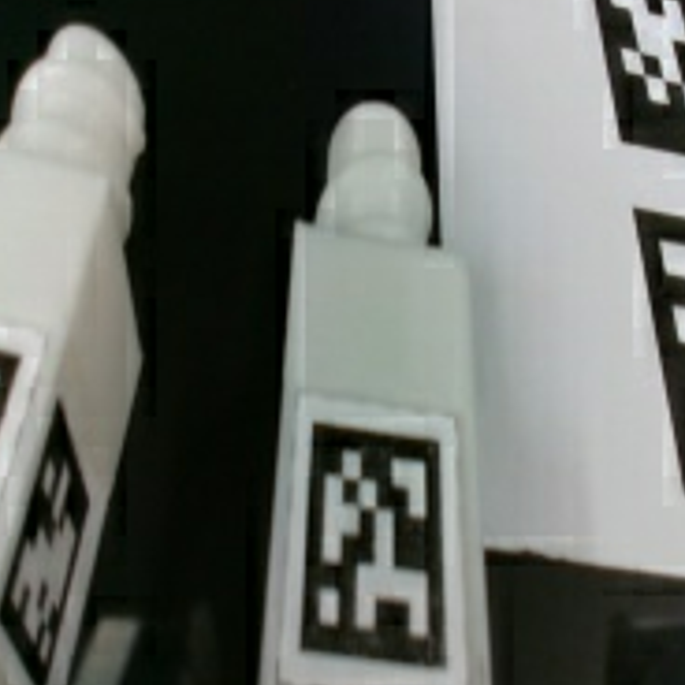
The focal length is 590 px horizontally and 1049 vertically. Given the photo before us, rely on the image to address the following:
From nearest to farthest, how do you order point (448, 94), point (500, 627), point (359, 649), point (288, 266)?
point (359, 649), point (500, 627), point (288, 266), point (448, 94)

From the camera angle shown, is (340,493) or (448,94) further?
(448,94)

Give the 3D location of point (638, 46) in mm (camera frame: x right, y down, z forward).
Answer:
(91, -51, 179)

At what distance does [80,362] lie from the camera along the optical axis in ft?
0.307

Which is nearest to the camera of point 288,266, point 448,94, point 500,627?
point 500,627

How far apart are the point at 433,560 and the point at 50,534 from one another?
0.056 m

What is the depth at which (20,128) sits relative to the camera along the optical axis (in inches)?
4.30

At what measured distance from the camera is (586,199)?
0.153 meters

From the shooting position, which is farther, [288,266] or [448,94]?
[448,94]

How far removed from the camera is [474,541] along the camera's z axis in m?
0.082

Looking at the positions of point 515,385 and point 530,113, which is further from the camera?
point 530,113

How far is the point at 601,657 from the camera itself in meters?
0.111

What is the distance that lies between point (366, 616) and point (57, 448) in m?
0.048

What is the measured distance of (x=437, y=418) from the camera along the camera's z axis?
0.088 m

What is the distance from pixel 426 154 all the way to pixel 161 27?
0.240ft

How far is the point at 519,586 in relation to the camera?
0.375 feet

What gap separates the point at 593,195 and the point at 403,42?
0.058 m

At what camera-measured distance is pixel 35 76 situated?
115 millimetres

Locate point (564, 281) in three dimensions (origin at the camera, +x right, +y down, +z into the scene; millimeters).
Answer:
(55, -9, 143)

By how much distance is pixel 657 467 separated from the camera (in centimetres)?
12.6

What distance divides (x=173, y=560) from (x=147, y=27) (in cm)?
8.8

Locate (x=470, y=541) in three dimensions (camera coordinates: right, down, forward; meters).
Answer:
(0.018, 0.016, 0.082)

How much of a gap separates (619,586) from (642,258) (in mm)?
55
